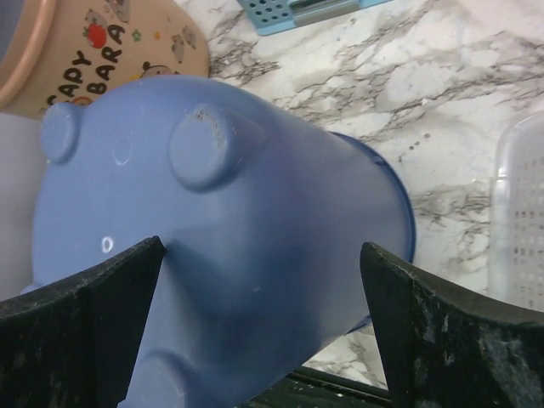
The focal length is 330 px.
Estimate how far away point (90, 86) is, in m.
0.353
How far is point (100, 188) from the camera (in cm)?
17.6
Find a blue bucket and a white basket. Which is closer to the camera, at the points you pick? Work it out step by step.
Blue bucket: at (261, 201), depth ≈ 14.4 cm
White basket: at (516, 240), depth ≈ 30.7 cm
Depths: 14.4 < 30.7
Closer: blue bucket
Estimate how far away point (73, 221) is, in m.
0.188
